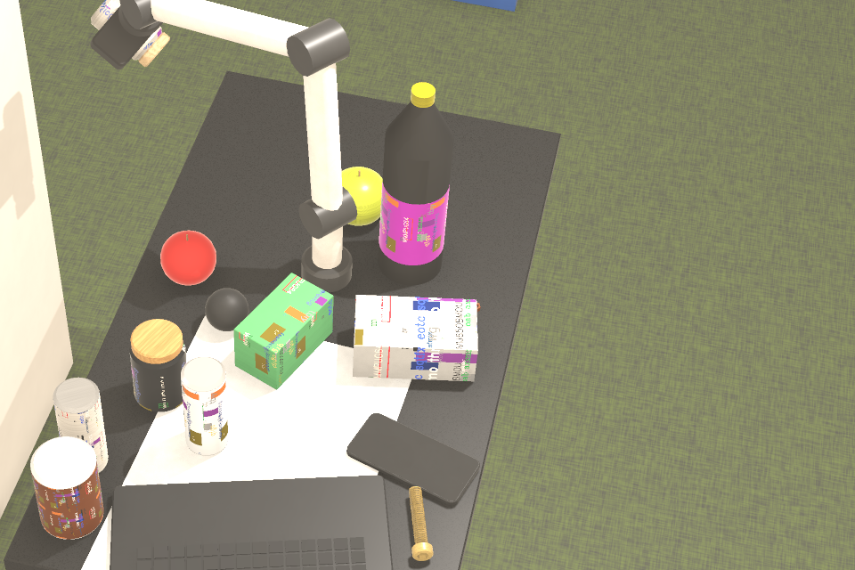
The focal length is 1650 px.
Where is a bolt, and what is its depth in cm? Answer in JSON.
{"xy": [419, 525], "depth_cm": 196.0}
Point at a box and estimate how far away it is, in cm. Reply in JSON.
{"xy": [415, 337], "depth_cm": 209.6}
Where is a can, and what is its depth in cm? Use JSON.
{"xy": [205, 405], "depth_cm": 195.3}
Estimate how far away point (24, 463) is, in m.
2.986
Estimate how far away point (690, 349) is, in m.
3.278
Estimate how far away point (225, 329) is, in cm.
214.1
